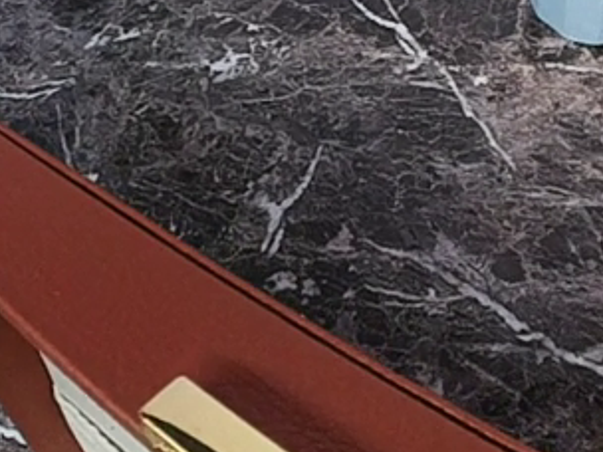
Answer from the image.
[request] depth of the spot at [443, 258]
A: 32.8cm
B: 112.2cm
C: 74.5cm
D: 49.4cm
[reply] A
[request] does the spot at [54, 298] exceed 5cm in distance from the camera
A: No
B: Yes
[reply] B
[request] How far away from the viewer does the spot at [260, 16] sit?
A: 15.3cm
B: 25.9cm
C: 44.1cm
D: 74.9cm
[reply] C
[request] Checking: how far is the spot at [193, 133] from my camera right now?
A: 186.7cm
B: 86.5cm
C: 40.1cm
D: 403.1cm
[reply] C
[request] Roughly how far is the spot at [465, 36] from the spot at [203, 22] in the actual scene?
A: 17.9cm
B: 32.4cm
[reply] A
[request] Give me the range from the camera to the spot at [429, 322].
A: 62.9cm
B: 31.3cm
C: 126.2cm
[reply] B
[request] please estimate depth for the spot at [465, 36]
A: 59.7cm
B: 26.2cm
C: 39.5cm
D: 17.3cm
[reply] C
